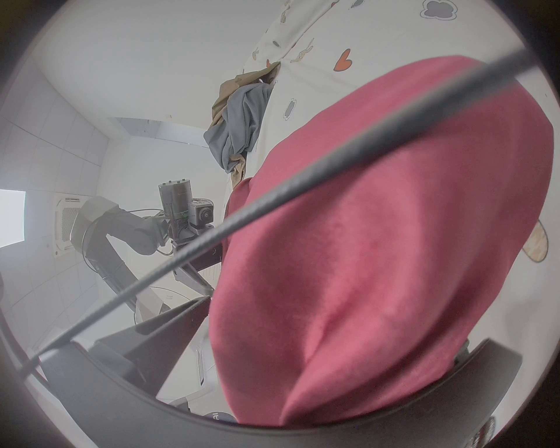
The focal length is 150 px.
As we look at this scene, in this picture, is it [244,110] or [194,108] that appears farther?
[194,108]

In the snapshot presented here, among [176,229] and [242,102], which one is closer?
[176,229]

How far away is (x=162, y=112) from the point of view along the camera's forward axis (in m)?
1.306

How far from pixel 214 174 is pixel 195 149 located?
0.754 m

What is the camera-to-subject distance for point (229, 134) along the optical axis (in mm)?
420

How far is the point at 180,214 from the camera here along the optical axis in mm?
218

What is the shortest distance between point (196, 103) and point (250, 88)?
1.478 metres

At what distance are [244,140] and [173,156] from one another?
323.5 cm

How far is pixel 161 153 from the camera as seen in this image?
2.457 metres

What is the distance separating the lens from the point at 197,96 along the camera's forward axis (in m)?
1.106

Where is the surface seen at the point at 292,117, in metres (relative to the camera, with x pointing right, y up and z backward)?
(0.023, 0.187, -0.229)

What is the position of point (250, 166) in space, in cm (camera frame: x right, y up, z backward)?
(-8.9, 17.6, -43.8)

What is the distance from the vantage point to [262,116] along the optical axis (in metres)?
0.391

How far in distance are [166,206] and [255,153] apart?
302mm

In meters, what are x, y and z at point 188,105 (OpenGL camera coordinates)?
(-1.004, 1.321, -1.240)

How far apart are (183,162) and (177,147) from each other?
0.410 metres

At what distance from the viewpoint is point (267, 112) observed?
0.356m

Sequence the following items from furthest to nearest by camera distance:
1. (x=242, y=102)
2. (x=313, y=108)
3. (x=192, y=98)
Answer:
(x=192, y=98), (x=242, y=102), (x=313, y=108)

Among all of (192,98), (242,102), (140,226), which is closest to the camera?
(140,226)

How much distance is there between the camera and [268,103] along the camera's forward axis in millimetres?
359

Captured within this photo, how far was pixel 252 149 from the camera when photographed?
0.462 m

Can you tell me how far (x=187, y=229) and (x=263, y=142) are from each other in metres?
0.267

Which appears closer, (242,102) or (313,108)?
(313,108)
